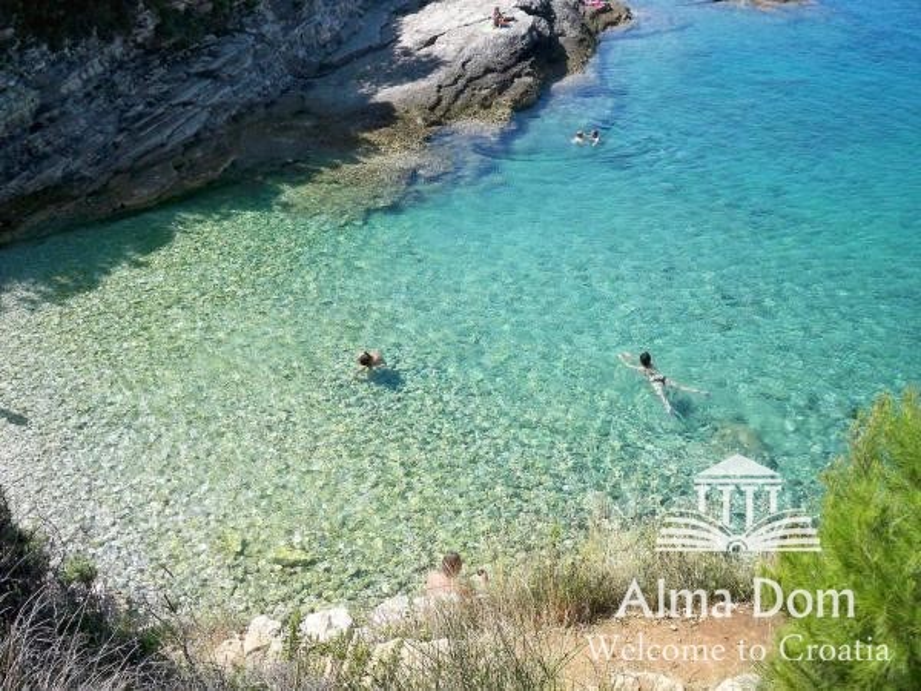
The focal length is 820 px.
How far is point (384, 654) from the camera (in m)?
7.668
